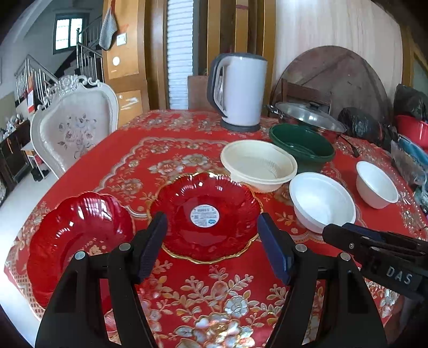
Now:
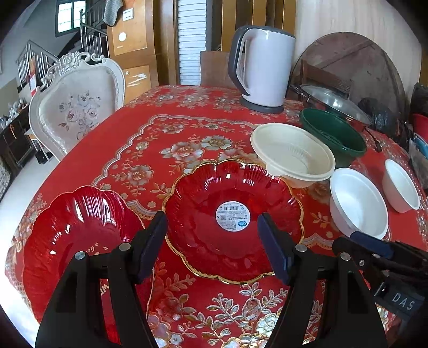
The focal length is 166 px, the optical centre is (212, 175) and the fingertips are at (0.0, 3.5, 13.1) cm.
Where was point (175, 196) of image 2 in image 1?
[156, 201]
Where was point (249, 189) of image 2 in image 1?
[219, 195]
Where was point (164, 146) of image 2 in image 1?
[151, 163]
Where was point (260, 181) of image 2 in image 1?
[227, 187]
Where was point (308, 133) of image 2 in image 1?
[276, 146]
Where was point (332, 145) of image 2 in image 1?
[296, 154]
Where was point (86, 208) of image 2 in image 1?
[87, 210]
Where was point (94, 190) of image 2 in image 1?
[95, 195]
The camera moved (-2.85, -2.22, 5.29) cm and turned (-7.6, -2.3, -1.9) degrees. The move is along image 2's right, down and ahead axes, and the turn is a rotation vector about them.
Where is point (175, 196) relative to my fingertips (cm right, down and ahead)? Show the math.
Same point in image 1: (156, 201)
Lens distortion: small
With the camera's turn undone = (156, 201) rotated by (7.6, 2.3, 1.9) degrees = (163, 177)
Disparity in y = 177 − 196 = -19 px
Pixels from centre = 177 − 175 = 2 px
Depth = (focal length × move down − pixels from centre × move ahead) / disparity = (166 × (-2.22) − 2 × 5.29) / (-19) = (-368.52 − 10.58) / (-19) = -379.1 / (-19) = 20.0 cm
Right of the camera ≈ -4.6 cm
Down from the camera ≈ 2.6 cm
From the fingertips = (right, down, depth) − fingertips = (-4.6, 2.6, 20.0) − (0.0, 3.5, 13.1) = (-4.6, -0.9, 6.9) cm
Is that point where the fingertips would close? no
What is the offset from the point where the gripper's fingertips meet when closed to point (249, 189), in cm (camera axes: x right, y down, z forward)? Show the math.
Same point in image 1: (219, 195)
Lens distortion: small
With the camera's turn undone = (219, 195) rotated by (7.6, 2.3, 1.9) degrees = (225, 173)
Disparity in x = 225 − 249 = -24 px
Pixels from centre = 225 − 212 = 13 px
Depth = (focal length × move right − pixels from centre × move ahead) / disparity = (166 × (-2.85) − 13 × 5.29) / (-24) = (-473.1 − 68.77) / (-24) = -541.87 / (-24) = 22.6 cm
Right of the camera ≈ 5.3 cm
Down from the camera ≈ 2.0 cm
From the fingertips = (right, down, depth) − fingertips = (5.3, 2.0, 22.6) − (0.0, 3.5, 13.1) = (5.3, -1.5, 9.5) cm
Is that point where the fingertips would close? no
